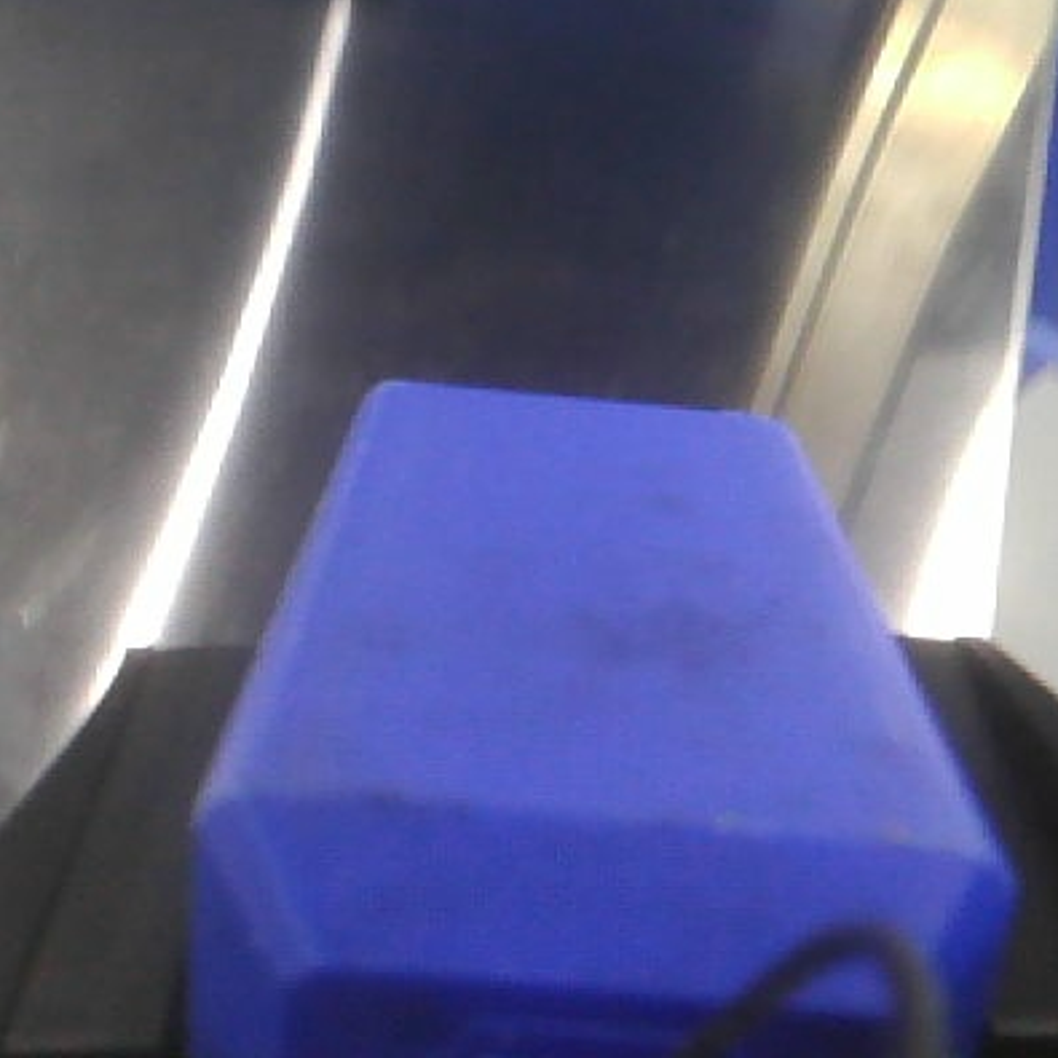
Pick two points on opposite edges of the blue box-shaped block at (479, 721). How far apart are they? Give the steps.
Actual size ≈ 4.0 cm
Edges: (231, 721), (930, 721)
Size in pixels = 930 − 231 = 699 px
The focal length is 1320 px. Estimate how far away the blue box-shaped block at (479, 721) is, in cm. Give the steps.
Depth = focal length × actual size ÷ size in pixels = 1320 × 4.0 ÷ 699 = 7.6 cm
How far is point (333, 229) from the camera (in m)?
0.360
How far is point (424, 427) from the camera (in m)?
0.110
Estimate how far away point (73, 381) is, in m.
0.314
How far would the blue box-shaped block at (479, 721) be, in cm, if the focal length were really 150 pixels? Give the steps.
Depth = focal length × actual size ÷ size in pixels = 150 × 4.0 ÷ 699 = 0.9 cm
